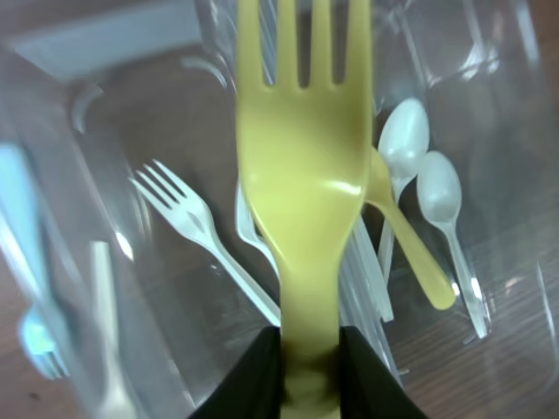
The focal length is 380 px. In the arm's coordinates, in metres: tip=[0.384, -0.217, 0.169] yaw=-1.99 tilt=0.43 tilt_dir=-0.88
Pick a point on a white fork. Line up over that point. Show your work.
White fork: pixel (185, 210)
Going straight down, the gripper lands at: (309, 344)
Gap right in the image ≈ -0.053 m
Gap up in the image ≈ 0.020 m
Image right, in the arm's axes = (cos(yaw), sin(yaw)) = (cos(-1.99), sin(-1.99)) = (-0.407, -0.913)
Image up, in the arm's axes = (-sin(yaw), cos(yaw)) = (0.913, -0.407)
Move = gap right * image right + gap up * image up = -0.053 * (-0.407, -0.913) + 0.020 * (0.913, -0.407) = (0.040, 0.040) m
Target = tip + move = (0.384, -0.217) + (0.040, 0.040) = (0.424, -0.177) m
Distance to move = sqrt(0.040^2 + 0.040^2) = 0.057 m
Lined up to begin with (within 0.02 m)? 0.057 >= 0.02, so no
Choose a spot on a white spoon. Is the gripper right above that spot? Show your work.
White spoon: pixel (438, 184)
Going straight down, the gripper lands at: (309, 344)
Gap right in the image ≈ 0.132 m
Gap up in the image ≈ 0.040 m
Image right, in the arm's axes = (cos(yaw), sin(yaw)) = (cos(-1.99), sin(-1.99)) = (-0.407, -0.913)
Image up, in the arm's axes = (-sin(yaw), cos(yaw)) = (0.913, -0.407)
Move = gap right * image right + gap up * image up = 0.132 * (-0.407, -0.913) + 0.040 * (0.913, -0.407) = (-0.017, -0.137) m
Target = tip + move = (0.384, -0.217) + (-0.017, -0.137) = (0.367, -0.354) m
Distance to move = sqrt((-0.017)^2 + (-0.137)^2) = 0.138 m
Lined up (within 0.02 m)? 0.138 >= 0.02, so no
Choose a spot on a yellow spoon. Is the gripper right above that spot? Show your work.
Yellow spoon: pixel (427, 272)
Going straight down, the gripper lands at: (309, 344)
Gap right in the image ≈ 0.128 m
Gap up in the image ≈ -0.029 m, ignoring height (the point only appears above the landing spot because of the viewpoint)
Image right, in the arm's axes = (cos(yaw), sin(yaw)) = (cos(-1.99), sin(-1.99)) = (-0.407, -0.913)
Image up, in the arm's axes = (-sin(yaw), cos(yaw)) = (0.913, -0.407)
Move = gap right * image right + gap up * image up = 0.128 * (-0.407, -0.913) + (-0.029) * (0.913, -0.407) = (-0.079, -0.105) m
Target = tip + move = (0.384, -0.217) + (-0.079, -0.105) = (0.305, -0.322) m
Distance to move = sqrt((-0.079)^2 + (-0.105)^2) = 0.131 m
Lined up (within 0.02 m)? 0.131 >= 0.02, so no
